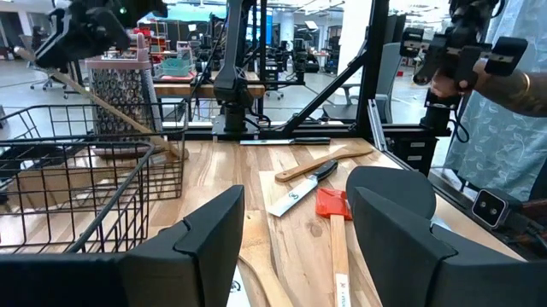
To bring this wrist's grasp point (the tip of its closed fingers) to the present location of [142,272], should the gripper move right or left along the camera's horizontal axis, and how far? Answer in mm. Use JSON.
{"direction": "left", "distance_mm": 28}

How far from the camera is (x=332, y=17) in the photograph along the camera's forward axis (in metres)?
4.169

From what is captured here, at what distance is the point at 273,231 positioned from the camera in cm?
38.7

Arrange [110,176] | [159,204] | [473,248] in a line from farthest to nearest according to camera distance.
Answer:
[110,176]
[159,204]
[473,248]

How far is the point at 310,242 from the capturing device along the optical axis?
36.6 cm

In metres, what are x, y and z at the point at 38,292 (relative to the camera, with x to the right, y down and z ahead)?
(-0.030, 0.018, 0.035)

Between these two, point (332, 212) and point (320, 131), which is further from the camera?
point (320, 131)

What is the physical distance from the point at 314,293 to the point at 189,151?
497 mm

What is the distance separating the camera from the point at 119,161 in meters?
0.622

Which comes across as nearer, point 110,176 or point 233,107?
point 110,176

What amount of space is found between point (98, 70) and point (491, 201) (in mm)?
772

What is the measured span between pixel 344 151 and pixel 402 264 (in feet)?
2.178

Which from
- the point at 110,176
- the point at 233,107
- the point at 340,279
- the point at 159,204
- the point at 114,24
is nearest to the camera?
the point at 340,279

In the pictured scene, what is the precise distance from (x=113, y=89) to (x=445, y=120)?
89.0 centimetres

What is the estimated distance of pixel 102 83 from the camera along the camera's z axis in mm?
609

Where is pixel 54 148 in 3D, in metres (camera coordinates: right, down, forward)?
(-0.469, -0.016, 0.581)

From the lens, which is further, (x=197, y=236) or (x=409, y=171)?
(x=409, y=171)

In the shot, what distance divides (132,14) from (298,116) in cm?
49.9

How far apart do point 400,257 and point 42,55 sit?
19.15 inches

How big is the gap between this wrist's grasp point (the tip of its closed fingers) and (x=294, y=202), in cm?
34.8

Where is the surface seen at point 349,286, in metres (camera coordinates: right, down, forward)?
(0.082, 0.143, 0.302)

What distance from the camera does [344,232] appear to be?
0.382 metres

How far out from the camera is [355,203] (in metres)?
0.101

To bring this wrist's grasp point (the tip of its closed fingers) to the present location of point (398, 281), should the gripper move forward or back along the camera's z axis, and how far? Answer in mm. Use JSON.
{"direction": "back", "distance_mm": 35}

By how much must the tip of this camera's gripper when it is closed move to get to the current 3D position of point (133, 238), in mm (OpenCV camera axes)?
(-186, 83, 232)

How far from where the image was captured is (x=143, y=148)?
0.648 metres

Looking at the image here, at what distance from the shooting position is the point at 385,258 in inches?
3.21
